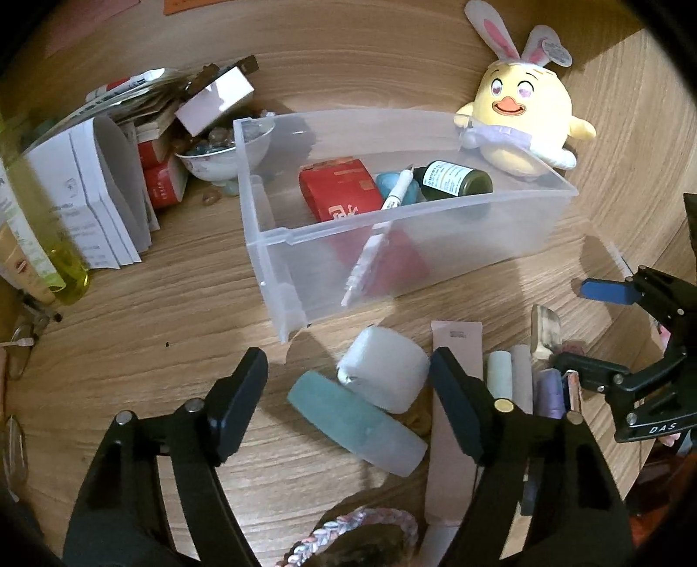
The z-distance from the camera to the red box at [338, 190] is 201 mm.
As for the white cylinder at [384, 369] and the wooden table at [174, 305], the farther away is the wooden table.
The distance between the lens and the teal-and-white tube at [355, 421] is 109 mm.
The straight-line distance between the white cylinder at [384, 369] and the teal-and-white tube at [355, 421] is 30 mm.
